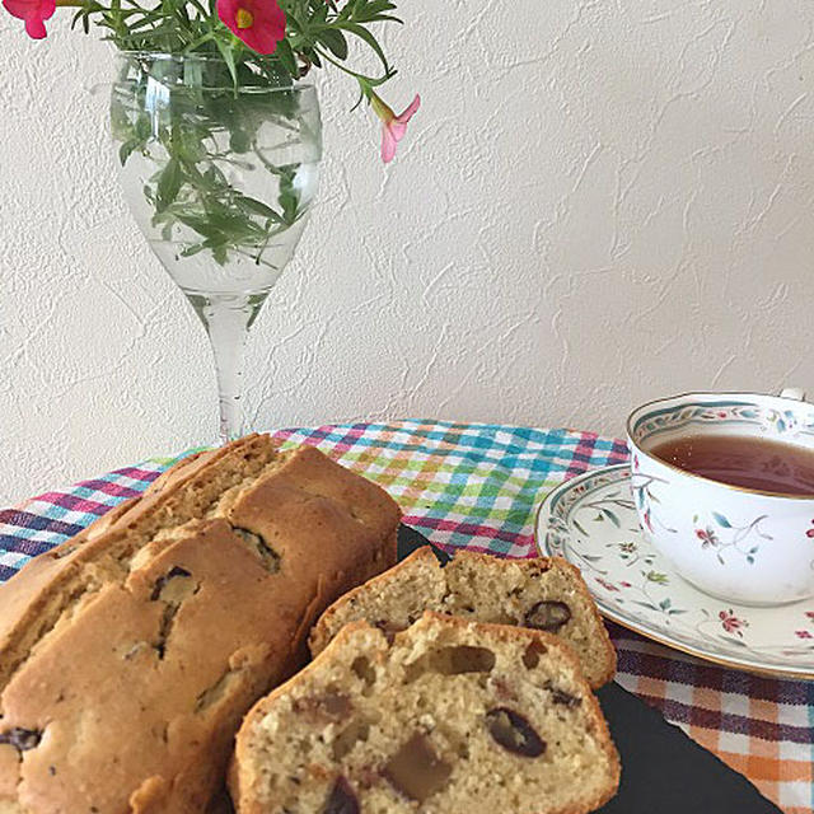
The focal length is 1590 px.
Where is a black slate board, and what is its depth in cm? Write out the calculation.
Location: (654, 751)
Endpoints: (398, 537), (780, 812)
Size in the image = √((780 − 398)² + (812 − 537)²) = 471 px
Actual size ≈ 12.6 cm
Distance = focal length × actual size ÷ size in the image = 1590 × 12.6 ÷ 471 = 42.5 cm
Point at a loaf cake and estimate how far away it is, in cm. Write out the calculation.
Location: (429, 726)
Endpoints: (238, 738), (600, 719)
Size in the image = √((600 − 238)² + (738 − 719)²) = 362 px
Actual size ≈ 9.2 cm
Distance = focal length × actual size ÷ size in the image = 1590 × 9.2 ÷ 362 = 40.4 cm
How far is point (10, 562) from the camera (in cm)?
53.4
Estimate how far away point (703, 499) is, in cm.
48.7
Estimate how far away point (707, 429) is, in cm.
53.8
